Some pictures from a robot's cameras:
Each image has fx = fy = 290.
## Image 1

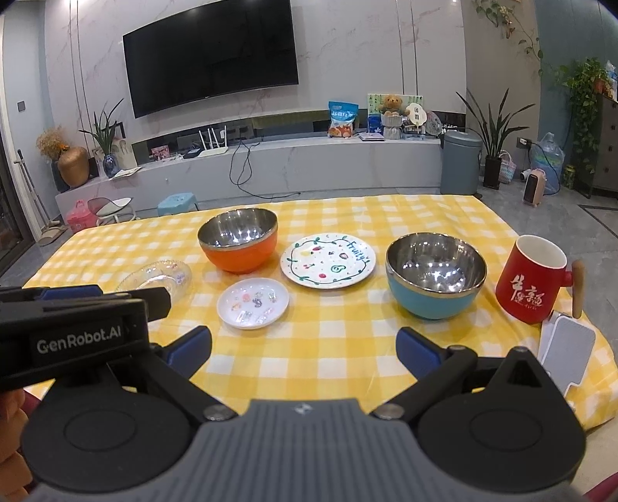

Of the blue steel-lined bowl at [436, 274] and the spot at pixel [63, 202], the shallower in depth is the blue steel-lined bowl at [436, 274].
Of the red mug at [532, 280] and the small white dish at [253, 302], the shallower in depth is the red mug.
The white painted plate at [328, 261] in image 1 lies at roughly 44.6 centimetres from the camera.
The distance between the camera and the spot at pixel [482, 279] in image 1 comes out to 27.9 centimetres.
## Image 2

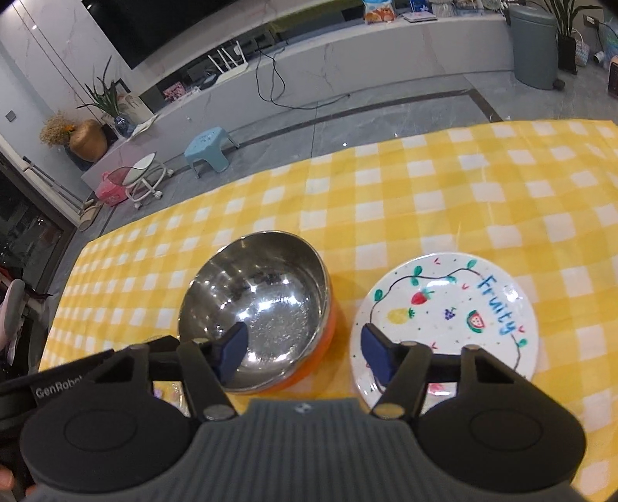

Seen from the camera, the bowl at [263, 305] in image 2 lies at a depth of 22.6 centimetres.
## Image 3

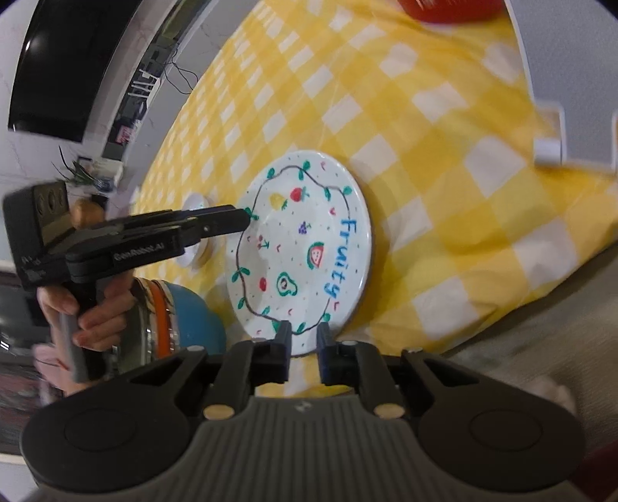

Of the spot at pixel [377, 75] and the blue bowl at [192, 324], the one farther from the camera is the blue bowl at [192, 324].
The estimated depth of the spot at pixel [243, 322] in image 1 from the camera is 35.0 centimetres.
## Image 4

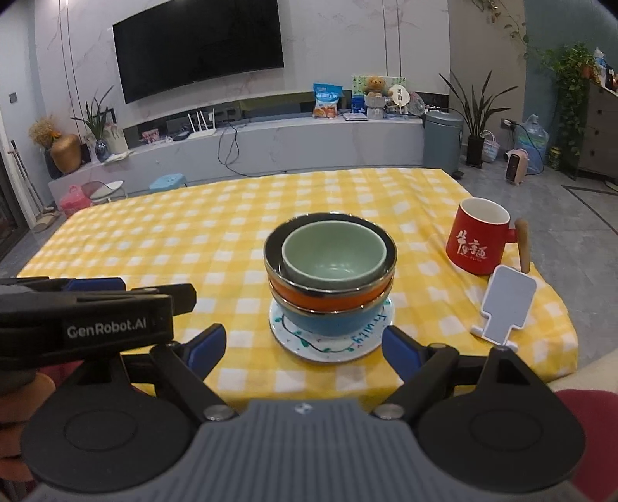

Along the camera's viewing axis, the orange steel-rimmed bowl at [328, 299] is 23.5 centimetres out.
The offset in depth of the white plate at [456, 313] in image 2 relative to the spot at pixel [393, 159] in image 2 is -12.8 centimetres.
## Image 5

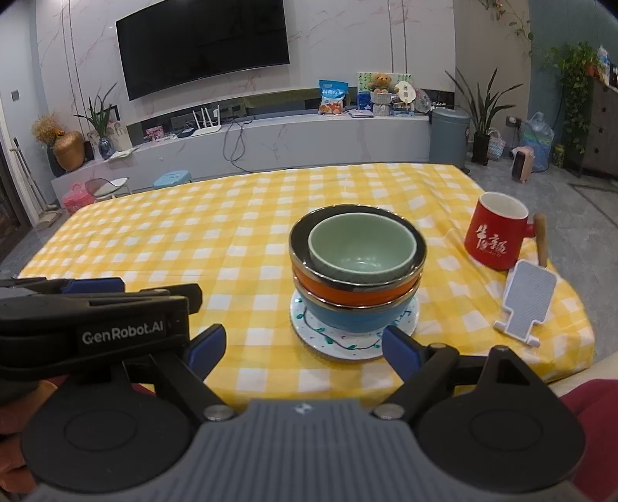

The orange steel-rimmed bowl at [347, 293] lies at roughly 22.4 centimetres from the camera.
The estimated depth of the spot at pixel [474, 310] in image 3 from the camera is 13.1 centimetres.
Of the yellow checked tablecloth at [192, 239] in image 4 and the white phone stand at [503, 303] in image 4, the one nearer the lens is the white phone stand.
